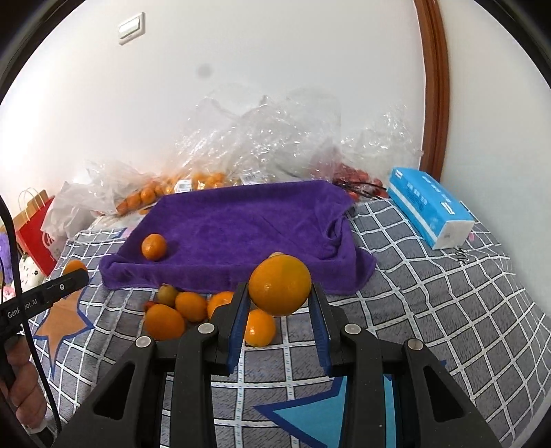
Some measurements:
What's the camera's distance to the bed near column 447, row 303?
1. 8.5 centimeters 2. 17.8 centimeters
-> 2. 17.8 centimeters
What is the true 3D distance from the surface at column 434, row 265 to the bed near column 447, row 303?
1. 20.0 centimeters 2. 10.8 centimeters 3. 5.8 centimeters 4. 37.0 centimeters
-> 3. 5.8 centimeters
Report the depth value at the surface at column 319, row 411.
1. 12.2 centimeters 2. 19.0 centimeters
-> 1. 12.2 centimeters
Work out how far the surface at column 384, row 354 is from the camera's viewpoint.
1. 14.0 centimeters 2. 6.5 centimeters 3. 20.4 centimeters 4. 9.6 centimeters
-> 2. 6.5 centimeters
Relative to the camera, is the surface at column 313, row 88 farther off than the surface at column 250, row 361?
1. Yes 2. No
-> 1. Yes
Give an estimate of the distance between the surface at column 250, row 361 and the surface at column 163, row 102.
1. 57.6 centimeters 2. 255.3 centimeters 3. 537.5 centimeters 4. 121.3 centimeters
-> 1. 57.6 centimeters
